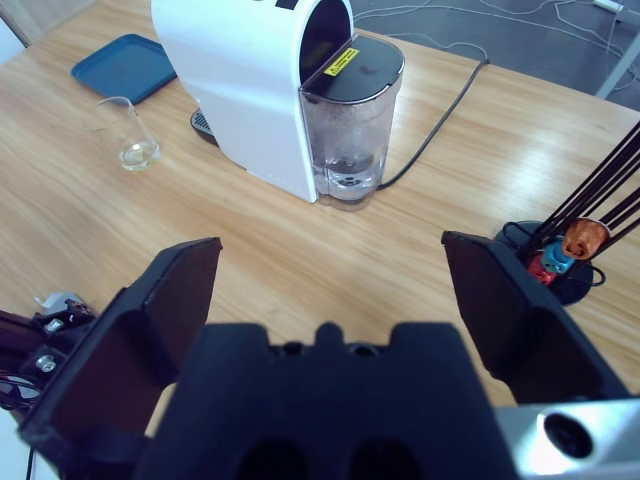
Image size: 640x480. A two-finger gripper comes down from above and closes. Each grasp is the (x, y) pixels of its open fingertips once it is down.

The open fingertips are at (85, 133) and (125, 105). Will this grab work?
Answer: No

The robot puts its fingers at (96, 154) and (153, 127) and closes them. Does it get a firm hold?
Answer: No

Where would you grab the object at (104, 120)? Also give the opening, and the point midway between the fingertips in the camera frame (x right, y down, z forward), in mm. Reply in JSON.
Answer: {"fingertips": [[95, 145], [147, 115]], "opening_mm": 89, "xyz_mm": [-322, -194, 459]}

